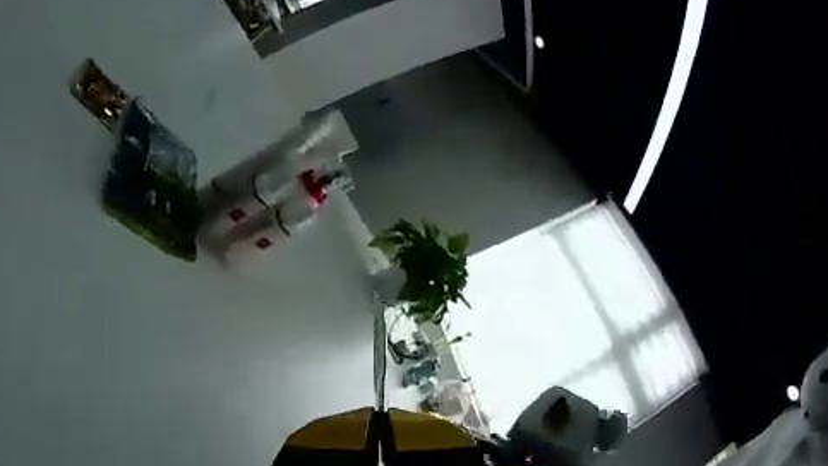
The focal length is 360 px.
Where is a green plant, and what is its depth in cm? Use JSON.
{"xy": [431, 256], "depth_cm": 122.0}
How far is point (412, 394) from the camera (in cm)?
106.4
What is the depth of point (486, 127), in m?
3.175
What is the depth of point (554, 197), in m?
2.734
